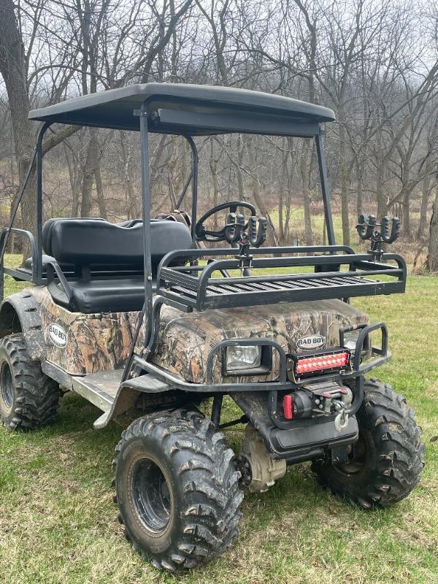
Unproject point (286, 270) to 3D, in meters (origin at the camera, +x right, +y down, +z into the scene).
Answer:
(1.22, -0.39, 10.65)

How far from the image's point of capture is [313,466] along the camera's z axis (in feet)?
11.8

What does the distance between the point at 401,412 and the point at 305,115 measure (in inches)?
67.9

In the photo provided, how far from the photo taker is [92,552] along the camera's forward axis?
2865 millimetres

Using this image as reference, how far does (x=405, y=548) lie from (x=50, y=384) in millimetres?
2515

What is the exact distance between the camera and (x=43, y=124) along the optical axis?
13.2 feet

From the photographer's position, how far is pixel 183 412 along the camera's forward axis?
9.31ft

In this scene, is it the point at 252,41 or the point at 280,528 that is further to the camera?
the point at 252,41

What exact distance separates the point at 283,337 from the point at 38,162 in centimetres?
240

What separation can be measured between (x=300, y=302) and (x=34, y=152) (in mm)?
2251

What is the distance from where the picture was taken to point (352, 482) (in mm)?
3303

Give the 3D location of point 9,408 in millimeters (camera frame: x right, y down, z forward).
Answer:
(-1541, 855, 4344)

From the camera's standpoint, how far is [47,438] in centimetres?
418

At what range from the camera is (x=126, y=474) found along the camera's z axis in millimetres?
2879

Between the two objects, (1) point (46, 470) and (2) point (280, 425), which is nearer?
(2) point (280, 425)

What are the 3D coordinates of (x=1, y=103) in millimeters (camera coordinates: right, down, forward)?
(-7136, -6180, 19375)

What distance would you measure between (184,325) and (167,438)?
0.52m

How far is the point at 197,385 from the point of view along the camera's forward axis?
2643 mm

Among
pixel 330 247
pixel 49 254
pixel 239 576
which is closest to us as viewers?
pixel 239 576

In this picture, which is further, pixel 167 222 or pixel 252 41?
pixel 252 41

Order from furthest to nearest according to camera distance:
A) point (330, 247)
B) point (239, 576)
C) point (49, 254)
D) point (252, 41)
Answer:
point (252, 41)
point (49, 254)
point (330, 247)
point (239, 576)

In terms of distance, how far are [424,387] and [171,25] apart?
24.3 feet

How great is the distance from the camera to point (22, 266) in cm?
494
